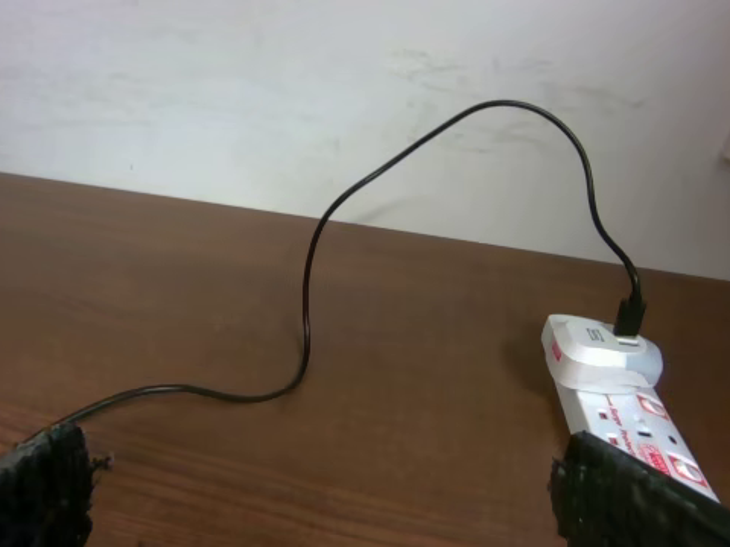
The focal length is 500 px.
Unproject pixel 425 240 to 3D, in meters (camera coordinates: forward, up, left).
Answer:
(0.616, 0.040, -0.073)

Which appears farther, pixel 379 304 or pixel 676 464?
pixel 379 304

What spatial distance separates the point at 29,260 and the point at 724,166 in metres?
0.733

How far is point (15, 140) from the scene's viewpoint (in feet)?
2.019

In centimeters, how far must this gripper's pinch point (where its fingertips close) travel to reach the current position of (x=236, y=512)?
20.6

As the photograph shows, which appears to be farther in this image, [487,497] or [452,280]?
[452,280]

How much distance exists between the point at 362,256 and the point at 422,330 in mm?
143

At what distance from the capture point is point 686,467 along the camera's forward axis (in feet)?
1.003

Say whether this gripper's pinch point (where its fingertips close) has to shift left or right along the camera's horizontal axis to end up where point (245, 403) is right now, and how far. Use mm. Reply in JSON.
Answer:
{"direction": "left", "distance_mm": 76}

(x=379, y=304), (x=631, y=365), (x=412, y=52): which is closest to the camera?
(x=631, y=365)

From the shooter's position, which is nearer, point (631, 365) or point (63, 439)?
point (63, 439)

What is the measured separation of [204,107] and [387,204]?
0.819 feet

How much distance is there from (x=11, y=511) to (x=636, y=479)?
0.093 meters

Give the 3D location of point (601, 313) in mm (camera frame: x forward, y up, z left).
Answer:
(515, -41, -238)

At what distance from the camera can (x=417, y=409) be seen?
1.165 feet

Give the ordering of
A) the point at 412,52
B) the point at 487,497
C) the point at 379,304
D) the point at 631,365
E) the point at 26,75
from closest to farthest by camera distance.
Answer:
the point at 487,497, the point at 631,365, the point at 379,304, the point at 412,52, the point at 26,75

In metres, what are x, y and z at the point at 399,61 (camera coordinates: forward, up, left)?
(0.535, 0.229, -0.036)

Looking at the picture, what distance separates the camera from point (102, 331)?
380mm

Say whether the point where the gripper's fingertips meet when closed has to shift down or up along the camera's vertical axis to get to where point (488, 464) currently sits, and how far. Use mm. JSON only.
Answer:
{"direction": "down", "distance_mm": 87}

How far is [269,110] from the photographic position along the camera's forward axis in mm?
572

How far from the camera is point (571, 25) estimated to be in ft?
1.659

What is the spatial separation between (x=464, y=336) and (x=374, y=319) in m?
0.080

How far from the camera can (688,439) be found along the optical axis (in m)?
0.367

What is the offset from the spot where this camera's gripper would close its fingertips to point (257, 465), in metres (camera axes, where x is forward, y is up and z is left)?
(0.199, -0.082, 0.058)

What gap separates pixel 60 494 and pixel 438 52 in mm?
539

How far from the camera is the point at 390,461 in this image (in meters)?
0.312

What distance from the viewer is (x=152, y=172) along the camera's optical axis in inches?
24.51
